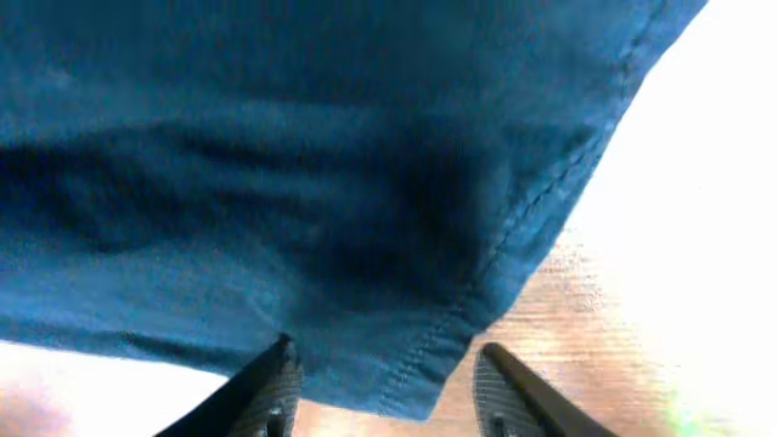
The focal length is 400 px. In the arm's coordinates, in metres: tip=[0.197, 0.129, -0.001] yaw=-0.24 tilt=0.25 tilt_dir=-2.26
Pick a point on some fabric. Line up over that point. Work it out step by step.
Fabric: at (298, 165)
Going straight down, the gripper lands at: (387, 339)
Gap right in the picture ≈ -0.019 m
Gap up in the picture ≈ 0.045 m
Picture right, in the arm's axes = (cos(yaw), sin(yaw)) = (cos(-0.24), sin(-0.24)) = (0.971, -0.238)
Picture up, in the arm's axes = (-sin(yaw), cos(yaw)) = (0.238, 0.971)
Move = gap right · picture right + gap up · picture up = -0.019 · (0.971, -0.238) + 0.045 · (0.238, 0.971) = (-0.008, 0.048) m
Goal = tip + move = (0.197, 0.129) + (-0.008, 0.048) = (0.189, 0.177) m
Distance to move = √((-0.008)² + 0.048²) = 0.049 m
Lined up to begin with (within 0.02 m)? 0.049 ≥ 0.02, so no
